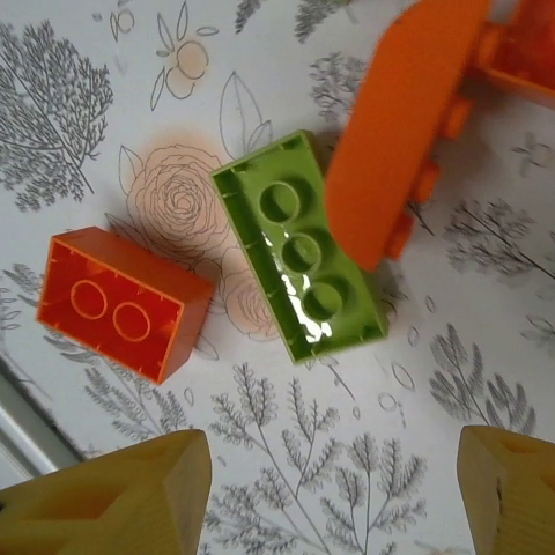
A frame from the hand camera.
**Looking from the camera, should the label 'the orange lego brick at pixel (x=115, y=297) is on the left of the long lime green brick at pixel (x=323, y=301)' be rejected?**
no

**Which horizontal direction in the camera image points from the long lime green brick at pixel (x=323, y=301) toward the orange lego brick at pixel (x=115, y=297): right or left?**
left

